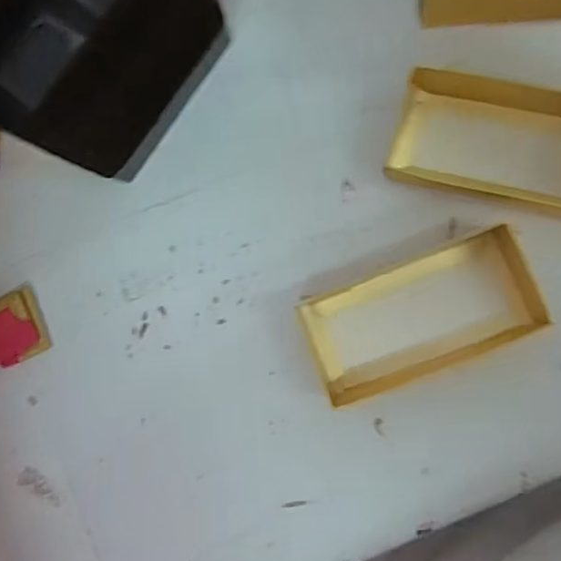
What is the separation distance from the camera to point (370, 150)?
30.9 cm

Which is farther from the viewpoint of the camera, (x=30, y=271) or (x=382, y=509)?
(x=30, y=271)

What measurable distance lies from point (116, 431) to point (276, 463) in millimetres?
95

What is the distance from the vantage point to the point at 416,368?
0.306 metres

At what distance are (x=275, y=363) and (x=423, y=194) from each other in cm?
12.5

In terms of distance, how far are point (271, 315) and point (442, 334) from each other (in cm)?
9.4

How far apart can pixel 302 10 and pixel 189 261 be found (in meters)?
0.161

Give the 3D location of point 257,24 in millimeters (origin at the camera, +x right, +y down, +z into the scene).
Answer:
(-14, -151, 316)

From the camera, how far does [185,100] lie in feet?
1.058

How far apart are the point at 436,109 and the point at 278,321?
0.147m

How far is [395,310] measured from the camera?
30.8 cm

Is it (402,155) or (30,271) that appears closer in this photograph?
(402,155)

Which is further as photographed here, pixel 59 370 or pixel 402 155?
pixel 59 370

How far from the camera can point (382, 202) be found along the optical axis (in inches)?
12.13

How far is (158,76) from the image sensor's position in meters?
0.271

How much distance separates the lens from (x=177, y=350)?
0.322 meters

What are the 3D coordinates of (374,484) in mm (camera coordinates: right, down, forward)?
(50, 108, 303)

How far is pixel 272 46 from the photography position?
1.029ft

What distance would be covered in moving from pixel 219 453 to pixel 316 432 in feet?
0.185

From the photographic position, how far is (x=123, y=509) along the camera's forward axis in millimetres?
326

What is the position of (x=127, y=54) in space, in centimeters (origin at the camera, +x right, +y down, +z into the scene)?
(-6.9, -10.2, 24.2)
